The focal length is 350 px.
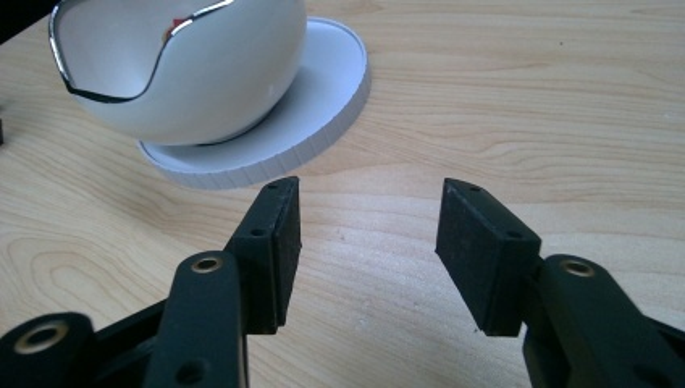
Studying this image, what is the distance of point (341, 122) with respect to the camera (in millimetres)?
207

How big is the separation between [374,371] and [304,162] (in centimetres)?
11.6

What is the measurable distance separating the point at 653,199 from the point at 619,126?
44 millimetres

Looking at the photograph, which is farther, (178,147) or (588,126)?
(178,147)

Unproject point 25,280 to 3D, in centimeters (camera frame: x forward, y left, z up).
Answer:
(19.8, 18.0, -4.9)

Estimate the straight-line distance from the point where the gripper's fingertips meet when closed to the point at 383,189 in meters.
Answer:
0.071

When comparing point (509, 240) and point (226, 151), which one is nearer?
point (509, 240)

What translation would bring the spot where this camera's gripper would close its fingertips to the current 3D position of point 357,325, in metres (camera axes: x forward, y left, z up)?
(0.031, 0.002, -0.047)

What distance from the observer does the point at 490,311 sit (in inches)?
2.99

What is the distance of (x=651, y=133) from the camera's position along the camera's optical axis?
0.547 ft

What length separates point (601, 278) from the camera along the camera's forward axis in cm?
6.4

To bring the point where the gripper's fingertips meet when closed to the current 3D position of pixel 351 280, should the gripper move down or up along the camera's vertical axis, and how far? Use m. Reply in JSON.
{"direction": "down", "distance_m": 0.032}

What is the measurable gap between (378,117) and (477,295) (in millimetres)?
152

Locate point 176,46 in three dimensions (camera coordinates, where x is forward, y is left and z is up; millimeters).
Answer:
(139, 66, 59)

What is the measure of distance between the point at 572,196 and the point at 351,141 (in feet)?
0.377

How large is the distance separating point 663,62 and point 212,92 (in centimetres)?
23.8

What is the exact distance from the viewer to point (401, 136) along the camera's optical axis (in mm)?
201

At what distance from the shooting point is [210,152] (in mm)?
209

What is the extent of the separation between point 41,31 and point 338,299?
1.826 ft

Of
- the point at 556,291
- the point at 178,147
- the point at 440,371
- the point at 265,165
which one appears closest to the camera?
the point at 556,291

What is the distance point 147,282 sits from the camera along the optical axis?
17.9 centimetres

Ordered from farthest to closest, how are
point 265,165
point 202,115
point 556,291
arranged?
point 265,165
point 202,115
point 556,291

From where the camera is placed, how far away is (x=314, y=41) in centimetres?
26.2

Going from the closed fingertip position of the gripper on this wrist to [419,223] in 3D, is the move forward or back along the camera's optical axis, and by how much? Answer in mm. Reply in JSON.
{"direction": "forward", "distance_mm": 53}

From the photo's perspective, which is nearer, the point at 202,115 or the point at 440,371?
the point at 440,371

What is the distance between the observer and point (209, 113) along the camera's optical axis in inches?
6.53

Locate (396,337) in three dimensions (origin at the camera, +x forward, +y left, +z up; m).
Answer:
(0.138, -0.022, -0.056)
